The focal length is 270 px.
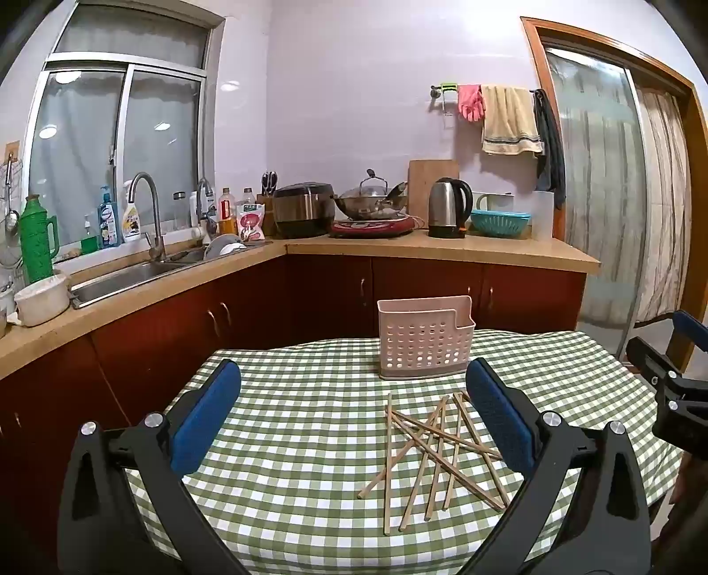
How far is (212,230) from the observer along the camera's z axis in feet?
3.817

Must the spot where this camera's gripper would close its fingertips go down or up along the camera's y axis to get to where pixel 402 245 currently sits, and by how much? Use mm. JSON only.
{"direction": "up", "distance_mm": 164}

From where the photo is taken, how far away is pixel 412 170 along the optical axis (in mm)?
1275

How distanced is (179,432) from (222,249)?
1.033 meters

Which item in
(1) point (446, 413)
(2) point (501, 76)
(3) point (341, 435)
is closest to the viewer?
(3) point (341, 435)

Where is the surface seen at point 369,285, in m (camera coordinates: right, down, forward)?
(0.053, -0.002, 0.951)

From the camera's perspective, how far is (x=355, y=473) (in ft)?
0.995

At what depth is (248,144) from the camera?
1.467 metres

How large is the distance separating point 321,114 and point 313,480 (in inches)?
66.54

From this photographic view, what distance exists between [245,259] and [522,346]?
2.784 feet

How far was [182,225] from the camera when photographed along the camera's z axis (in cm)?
120.3

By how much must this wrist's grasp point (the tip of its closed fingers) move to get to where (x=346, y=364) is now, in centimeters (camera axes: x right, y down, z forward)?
(-1.6, 13.4, 44.0)

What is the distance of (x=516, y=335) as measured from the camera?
63.2 centimetres

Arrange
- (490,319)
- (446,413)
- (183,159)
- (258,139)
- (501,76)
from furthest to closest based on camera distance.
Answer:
(258,139) → (183,159) → (501,76) → (490,319) → (446,413)

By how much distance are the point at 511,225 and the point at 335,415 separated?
0.957 metres

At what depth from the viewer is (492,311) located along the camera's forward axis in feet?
2.623

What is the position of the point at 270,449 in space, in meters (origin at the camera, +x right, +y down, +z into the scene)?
(-0.124, 0.243, 0.340)

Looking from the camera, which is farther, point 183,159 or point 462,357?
point 183,159

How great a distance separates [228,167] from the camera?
135.6 centimetres

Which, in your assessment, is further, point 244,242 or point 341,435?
point 244,242

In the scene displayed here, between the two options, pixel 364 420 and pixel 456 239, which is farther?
pixel 456 239

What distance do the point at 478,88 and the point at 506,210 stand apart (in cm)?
62.3

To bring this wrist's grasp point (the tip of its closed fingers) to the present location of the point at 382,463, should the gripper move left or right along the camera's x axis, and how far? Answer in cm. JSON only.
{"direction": "right", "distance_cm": 3.9}

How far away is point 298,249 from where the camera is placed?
3.345ft

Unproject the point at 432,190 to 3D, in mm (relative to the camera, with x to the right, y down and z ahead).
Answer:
(307, -374, 995)

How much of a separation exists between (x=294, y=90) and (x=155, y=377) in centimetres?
173.5

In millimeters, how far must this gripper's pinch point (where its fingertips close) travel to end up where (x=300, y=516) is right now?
269
